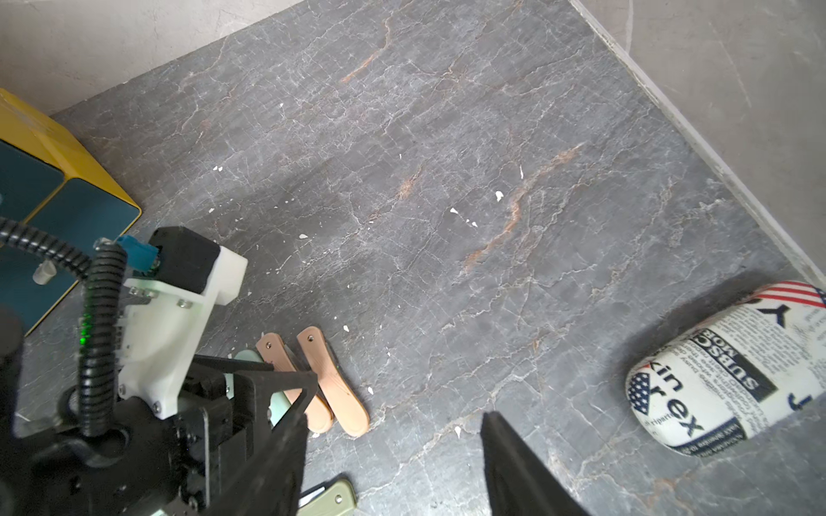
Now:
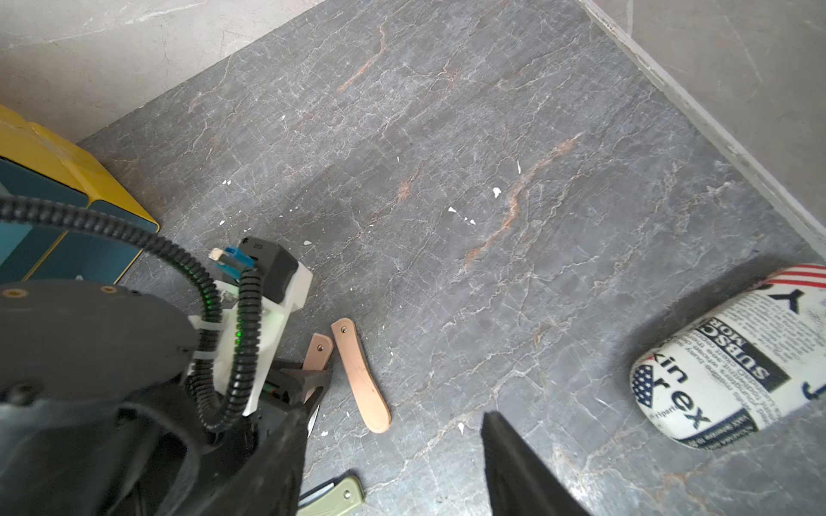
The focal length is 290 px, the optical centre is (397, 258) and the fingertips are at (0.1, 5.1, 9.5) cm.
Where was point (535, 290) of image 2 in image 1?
[535, 295]
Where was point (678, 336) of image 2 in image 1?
[672, 345]
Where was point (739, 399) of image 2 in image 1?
[731, 408]
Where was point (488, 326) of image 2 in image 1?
[487, 329]
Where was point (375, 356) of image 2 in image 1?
[371, 356]
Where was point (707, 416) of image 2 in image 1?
[700, 424]
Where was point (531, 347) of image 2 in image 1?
[529, 351]
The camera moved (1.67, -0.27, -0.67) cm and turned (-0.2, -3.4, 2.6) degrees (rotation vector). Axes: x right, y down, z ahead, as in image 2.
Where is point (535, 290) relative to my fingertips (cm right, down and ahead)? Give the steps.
In image 1: (535, 295)
Lens distortion: small
With the camera's turn undone = (535, 295) rotated by (0.2, 3.4, -2.6) degrees = (558, 288)
Disparity in x = 558 - 535 = 23 px
Pixels from centre = 558 - 397 = 161 px
Depth = (focal length · move right - pixels from centre · move ahead) / disparity = (290 · 1.67 - 161 · (-0.67)) / 23 = (484.3 - (-107.87)) / 23 = 592.17 / 23 = 25.7 cm
Right of the camera ≈ 12.3 cm
Down from the camera ≈ 2.6 cm
Offset = (right, down, depth) - fingertips = (12.3, 2.6, 25.7) - (0.1, 5.1, 9.5) = (12.2, -2.5, 16.2) cm
Between the fingers? no
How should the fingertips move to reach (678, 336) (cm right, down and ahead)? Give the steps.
In image 1: (672, 345)
Lens distortion: small
With the camera's turn undone = (672, 345) rotated by (0.2, 3.4, -2.6) degrees = (710, 336)
Disparity in x = 710 - 678 = 32 px
Pixels from centre = 710 - 397 = 313 px
Depth = (focal length · move right - pixels from centre · move ahead) / disparity = (290 · 1.67 - 313 · (-0.67)) / 32 = (484.3 - (-209.71)) / 32 = 694.01 / 32 = 21.7 cm
Right of the camera ≈ 21.1 cm
Down from the camera ≈ 5.4 cm
Offset = (right, down, depth) - fingertips = (21.1, 5.4, 21.7) - (0.1, 5.1, 9.5) = (21.0, 0.3, 12.2) cm
Between the fingers? no
